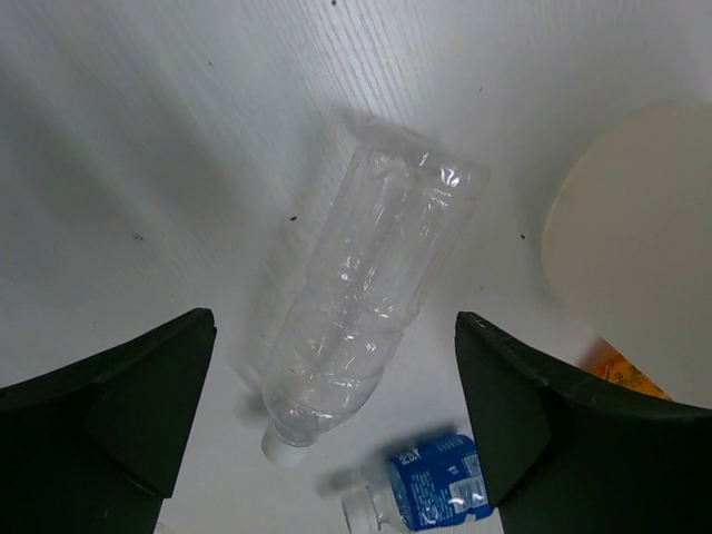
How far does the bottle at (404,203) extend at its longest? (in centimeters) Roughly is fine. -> ~21 centimeters
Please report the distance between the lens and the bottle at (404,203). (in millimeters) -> ~254 millimeters
